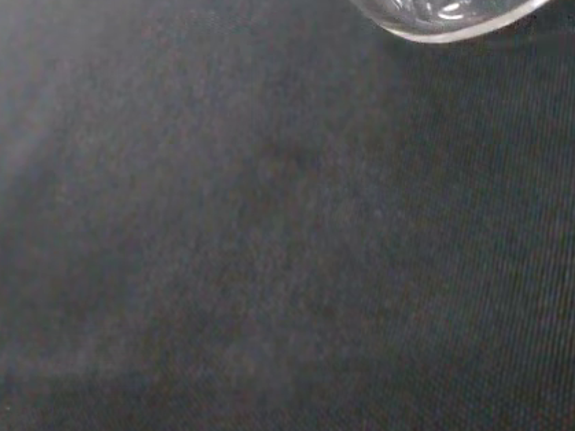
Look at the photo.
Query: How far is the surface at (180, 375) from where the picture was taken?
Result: approximately 14.4 centimetres
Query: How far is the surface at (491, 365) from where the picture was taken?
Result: approximately 11.5 centimetres
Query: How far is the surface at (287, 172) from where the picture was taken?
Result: approximately 16.1 centimetres
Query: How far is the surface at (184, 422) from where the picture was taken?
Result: approximately 13.8 centimetres
